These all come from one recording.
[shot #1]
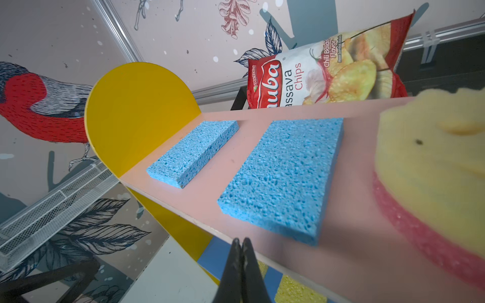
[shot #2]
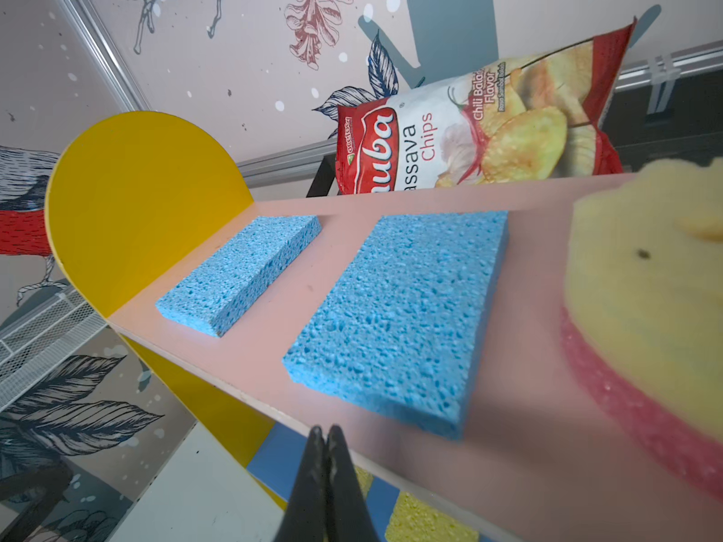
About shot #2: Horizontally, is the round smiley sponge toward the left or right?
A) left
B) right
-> B)
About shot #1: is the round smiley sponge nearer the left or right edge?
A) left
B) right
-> B)
